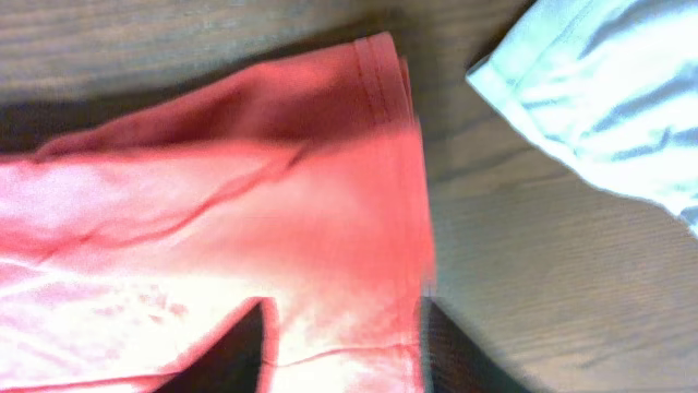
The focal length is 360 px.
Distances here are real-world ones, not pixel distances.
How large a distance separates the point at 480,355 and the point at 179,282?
0.186m

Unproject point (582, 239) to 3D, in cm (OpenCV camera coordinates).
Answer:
(14.2, 2.7, 21.0)

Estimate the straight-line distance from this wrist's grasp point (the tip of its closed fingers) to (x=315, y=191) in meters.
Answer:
0.091

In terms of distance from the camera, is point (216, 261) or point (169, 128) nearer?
point (169, 128)

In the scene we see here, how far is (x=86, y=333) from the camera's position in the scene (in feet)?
0.749

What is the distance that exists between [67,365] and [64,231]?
0.125 meters

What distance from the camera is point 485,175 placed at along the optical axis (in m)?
0.184

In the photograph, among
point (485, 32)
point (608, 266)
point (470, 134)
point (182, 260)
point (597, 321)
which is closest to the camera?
point (485, 32)

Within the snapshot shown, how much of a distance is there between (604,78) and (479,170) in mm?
66

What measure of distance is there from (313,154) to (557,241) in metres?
0.155

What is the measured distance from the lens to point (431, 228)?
0.200 m

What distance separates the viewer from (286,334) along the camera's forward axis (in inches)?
8.99

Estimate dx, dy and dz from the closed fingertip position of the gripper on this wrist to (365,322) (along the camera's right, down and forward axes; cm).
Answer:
(1.3, 4.7, 13.1)

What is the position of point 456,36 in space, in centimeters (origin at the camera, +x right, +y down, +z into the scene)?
(4.7, -6.7, 14.9)

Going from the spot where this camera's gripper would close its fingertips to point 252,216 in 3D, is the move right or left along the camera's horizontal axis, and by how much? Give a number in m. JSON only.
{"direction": "left", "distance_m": 0.048}

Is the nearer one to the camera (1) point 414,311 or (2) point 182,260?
(2) point 182,260

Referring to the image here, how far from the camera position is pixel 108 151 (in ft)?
0.531

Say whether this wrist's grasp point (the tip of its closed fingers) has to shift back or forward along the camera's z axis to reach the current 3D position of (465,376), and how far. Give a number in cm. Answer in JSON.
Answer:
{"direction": "back", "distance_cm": 2.7}

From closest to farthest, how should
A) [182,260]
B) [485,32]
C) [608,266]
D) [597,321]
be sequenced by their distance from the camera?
[485,32], [182,260], [608,266], [597,321]

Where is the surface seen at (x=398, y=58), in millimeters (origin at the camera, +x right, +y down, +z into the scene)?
(23, -59, 152)

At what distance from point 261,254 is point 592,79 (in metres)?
0.181

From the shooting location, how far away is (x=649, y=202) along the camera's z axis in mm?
198

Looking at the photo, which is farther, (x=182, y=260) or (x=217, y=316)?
(x=217, y=316)

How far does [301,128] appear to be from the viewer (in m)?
0.162

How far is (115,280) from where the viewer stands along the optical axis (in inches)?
7.91

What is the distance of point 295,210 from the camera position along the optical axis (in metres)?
0.182

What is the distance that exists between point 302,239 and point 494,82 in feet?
0.396
